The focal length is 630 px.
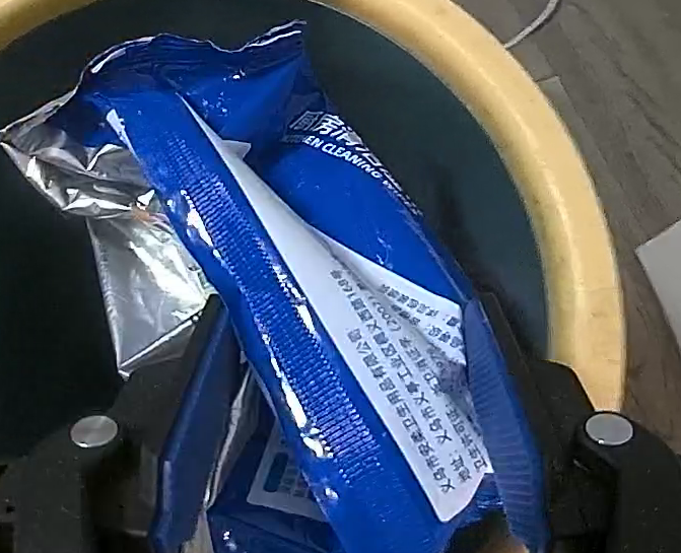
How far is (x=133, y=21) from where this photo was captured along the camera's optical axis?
0.208 m

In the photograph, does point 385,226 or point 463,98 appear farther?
point 463,98

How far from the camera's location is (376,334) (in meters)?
0.114

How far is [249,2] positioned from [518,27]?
0.338 m

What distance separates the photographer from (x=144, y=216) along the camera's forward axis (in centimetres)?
14.8

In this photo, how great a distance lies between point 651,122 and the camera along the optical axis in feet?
1.457

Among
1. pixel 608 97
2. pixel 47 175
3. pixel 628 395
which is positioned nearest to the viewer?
pixel 47 175

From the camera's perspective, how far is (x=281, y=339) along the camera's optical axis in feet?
0.363

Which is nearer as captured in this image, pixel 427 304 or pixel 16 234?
pixel 427 304

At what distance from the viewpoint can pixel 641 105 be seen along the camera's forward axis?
44.7 centimetres

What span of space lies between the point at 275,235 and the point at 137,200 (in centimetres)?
4.7

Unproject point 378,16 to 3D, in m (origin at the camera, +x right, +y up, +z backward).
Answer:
(0.012, 0.082, -0.186)

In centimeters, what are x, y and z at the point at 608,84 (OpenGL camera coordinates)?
(21.7, 14.8, -45.3)

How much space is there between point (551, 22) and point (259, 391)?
0.461 meters

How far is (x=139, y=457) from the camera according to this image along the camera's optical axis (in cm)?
8.0

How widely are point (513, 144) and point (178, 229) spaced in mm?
101

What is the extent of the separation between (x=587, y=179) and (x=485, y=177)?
0.040m

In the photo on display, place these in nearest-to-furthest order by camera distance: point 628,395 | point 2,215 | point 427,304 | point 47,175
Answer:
point 427,304, point 47,175, point 2,215, point 628,395

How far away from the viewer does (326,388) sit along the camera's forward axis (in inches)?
4.19

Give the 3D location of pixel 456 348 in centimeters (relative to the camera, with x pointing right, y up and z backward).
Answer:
(2.2, -1.4, -12.0)

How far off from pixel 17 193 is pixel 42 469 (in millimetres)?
202

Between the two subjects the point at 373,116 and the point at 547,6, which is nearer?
the point at 373,116

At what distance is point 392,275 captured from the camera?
13.0 centimetres
